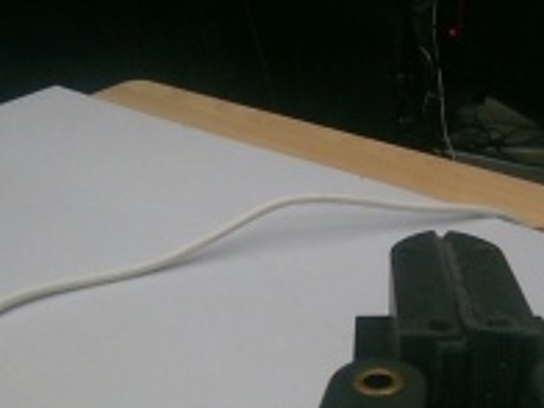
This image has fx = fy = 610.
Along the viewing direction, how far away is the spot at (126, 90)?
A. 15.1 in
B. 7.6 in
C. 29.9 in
C
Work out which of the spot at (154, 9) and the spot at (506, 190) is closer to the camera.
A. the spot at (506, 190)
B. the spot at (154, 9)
A
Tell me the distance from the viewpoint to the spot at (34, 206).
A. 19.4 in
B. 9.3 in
A
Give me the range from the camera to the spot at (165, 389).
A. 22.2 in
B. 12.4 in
B
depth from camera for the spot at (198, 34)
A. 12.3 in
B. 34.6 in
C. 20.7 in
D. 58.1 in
D
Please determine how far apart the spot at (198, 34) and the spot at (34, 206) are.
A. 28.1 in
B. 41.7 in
B
